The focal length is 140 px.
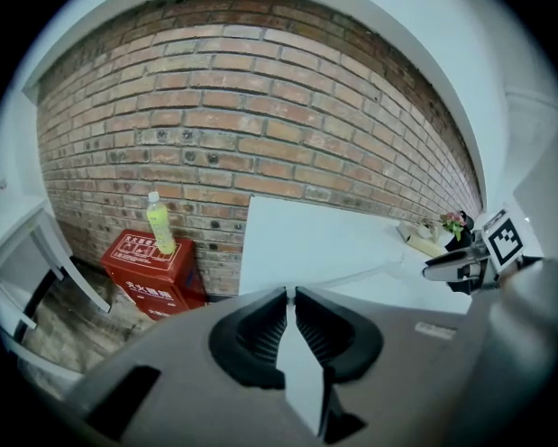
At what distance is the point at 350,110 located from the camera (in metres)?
0.327

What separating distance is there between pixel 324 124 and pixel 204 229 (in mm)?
558

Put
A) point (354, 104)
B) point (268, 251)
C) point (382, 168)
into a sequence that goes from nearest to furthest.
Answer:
point (268, 251) → point (354, 104) → point (382, 168)

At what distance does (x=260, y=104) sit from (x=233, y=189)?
0.885 feet

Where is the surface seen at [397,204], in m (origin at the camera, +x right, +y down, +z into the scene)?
(0.597, -0.098, 0.551)

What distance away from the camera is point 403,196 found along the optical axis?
1.741 feet

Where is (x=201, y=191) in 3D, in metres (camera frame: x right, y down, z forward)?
(-0.260, -0.106, 0.418)

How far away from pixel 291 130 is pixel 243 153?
0.158 m

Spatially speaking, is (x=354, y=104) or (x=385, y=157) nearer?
(x=354, y=104)

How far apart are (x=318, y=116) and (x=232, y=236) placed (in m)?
0.521

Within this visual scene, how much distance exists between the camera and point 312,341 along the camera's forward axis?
0.080 meters

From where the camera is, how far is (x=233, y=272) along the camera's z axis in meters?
0.653

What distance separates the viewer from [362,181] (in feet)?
1.539

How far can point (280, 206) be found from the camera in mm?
419

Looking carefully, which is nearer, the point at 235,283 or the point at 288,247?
the point at 288,247

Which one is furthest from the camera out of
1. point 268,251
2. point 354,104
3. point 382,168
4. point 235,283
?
point 235,283

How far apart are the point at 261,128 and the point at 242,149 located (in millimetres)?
84

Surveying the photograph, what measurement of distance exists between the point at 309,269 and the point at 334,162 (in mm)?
374

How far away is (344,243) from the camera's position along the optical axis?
319 millimetres

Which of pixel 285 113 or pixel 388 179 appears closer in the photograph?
pixel 285 113

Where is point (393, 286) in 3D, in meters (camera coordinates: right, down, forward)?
(0.238, 0.133, 0.217)

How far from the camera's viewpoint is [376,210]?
553mm

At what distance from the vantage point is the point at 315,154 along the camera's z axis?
401mm
